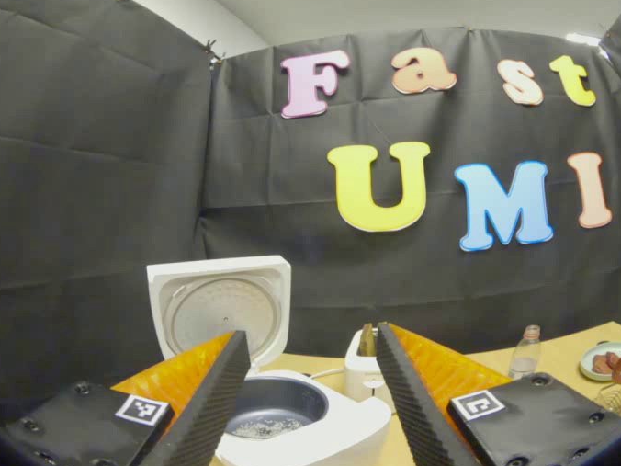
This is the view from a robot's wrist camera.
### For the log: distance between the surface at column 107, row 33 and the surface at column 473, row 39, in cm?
147.5 cm

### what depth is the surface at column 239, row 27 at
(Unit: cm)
235.8 cm

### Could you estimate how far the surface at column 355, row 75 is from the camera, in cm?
102.3 cm

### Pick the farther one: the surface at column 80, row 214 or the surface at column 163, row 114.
the surface at column 163, row 114

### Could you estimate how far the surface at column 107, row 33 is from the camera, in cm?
62.6 cm

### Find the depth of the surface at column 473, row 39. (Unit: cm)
83.8 cm

